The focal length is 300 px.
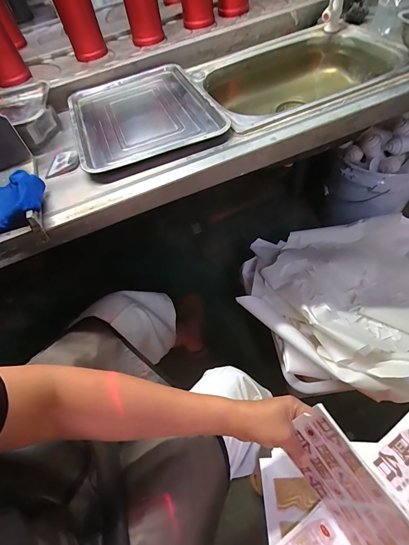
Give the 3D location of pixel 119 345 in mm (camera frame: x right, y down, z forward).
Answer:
(-163, 140, 579)

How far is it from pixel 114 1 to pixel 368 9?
0.848m

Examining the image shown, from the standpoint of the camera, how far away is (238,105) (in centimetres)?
75.9

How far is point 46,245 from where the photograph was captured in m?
0.490

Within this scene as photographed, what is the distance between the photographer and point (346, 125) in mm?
566

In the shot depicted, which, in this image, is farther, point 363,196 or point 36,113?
point 363,196

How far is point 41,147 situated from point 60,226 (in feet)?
0.949

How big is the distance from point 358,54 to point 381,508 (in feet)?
3.348

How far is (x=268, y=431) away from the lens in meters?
0.371

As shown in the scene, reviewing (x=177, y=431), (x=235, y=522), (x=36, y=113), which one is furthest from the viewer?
(x=235, y=522)

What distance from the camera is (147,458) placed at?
41.1cm

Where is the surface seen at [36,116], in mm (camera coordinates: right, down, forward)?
(-338, -315, 611)

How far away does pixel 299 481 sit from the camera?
439 mm

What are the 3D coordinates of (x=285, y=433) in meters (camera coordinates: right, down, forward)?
(0.099, 0.196, 0.370)

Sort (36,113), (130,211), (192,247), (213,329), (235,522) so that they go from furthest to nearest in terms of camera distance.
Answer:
1. (192,247)
2. (213,329)
3. (235,522)
4. (36,113)
5. (130,211)

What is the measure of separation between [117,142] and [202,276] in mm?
775

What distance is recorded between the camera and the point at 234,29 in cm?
80.5

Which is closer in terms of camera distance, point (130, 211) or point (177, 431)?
point (177, 431)

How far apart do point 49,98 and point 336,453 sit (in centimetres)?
90.5

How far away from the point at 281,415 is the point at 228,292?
806mm

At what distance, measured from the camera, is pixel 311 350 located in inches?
26.41

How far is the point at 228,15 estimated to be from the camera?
0.879 metres

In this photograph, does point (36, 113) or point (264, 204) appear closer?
point (36, 113)
